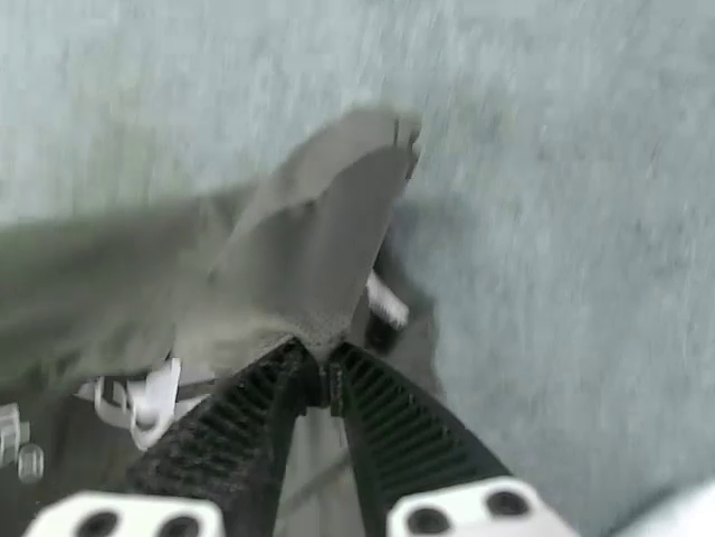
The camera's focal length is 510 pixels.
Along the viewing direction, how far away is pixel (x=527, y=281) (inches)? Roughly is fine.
11 inches
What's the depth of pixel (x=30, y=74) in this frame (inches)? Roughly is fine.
11 inches
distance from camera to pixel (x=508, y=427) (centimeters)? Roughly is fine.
29 centimeters
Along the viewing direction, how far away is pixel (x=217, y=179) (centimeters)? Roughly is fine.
28 centimeters
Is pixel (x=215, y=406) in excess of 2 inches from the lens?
yes
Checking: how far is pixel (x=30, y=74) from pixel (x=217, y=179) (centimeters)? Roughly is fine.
12 centimeters
